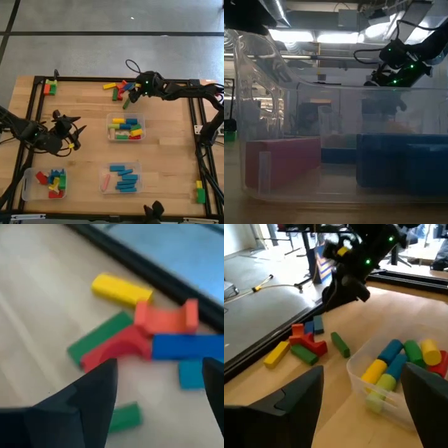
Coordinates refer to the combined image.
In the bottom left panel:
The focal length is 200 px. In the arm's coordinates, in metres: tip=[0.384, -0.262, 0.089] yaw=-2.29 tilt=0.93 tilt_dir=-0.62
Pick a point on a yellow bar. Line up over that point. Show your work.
Yellow bar: at (121, 289)
Going straight down, the gripper lands at: (165, 410)
Offset right in the picture ~ -0.042 m
Offset up in the picture ~ 0.133 m
Picture right, in the arm's axes = (cos(yaw), sin(yaw)) = (cos(-2.29), sin(-2.29)) = (-0.659, -0.752)
Picture up, in the arm's axes = (-sin(yaw), cos(yaw)) = (0.752, -0.659)
Move = offset right * picture right + offset up * picture up = -0.042 * (-0.659, -0.752) + 0.133 * (0.752, -0.659) = (0.128, -0.056) m
Target = tip + move = (0.384, -0.262) + (0.128, -0.056) = (0.512, -0.318) m
Length of the move = sqrt(0.128**2 + (-0.056)**2) = 0.140 m
Already lined up (within 0.02 m)? 0.140 >= 0.02, so no
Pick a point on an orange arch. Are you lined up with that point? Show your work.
Orange arch: at (167, 317)
Going straight down, the gripper lands at: (165, 410)
Offset right in the picture ~ 0.009 m
Offset up in the picture ~ 0.089 m
Picture right, in the arm's axes = (cos(yaw), sin(yaw)) = (cos(-2.29), sin(-2.29)) = (-0.659, -0.752)
Picture up, in the arm's axes = (-sin(yaw), cos(yaw)) = (0.752, -0.659)
Move = offset right * picture right + offset up * picture up = 0.009 * (-0.659, -0.752) + 0.089 * (0.752, -0.659) = (0.061, -0.065) m
Target = tip + move = (0.384, -0.262) + (0.061, -0.065) = (0.445, -0.327) m
Length of the move = sqrt(0.061**2 + (-0.065)**2) = 0.089 m
Lined up (within 0.02 m)? 0.089 >= 0.02, so no
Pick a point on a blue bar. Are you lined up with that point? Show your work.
Blue bar: at (190, 345)
Going straight down, the gripper lands at: (165, 410)
Offset right in the picture ~ 0.028 m
Offset up in the picture ~ 0.056 m
Picture right, in the arm's axes = (cos(yaw), sin(yaw)) = (cos(-2.29), sin(-2.29)) = (-0.659, -0.752)
Picture up, in the arm's axes = (-sin(yaw), cos(yaw)) = (0.752, -0.659)
Move = offset right * picture right + offset up * picture up = 0.028 * (-0.659, -0.752) + 0.056 * (0.752, -0.659) = (0.024, -0.058) m
Target = tip + move = (0.384, -0.262) + (0.024, -0.058) = (0.408, -0.320) m
Length of the move = sqrt(0.024**2 + (-0.058)**2) = 0.063 m
Lined up (within 0.02 m)? 0.063 >= 0.02, so no
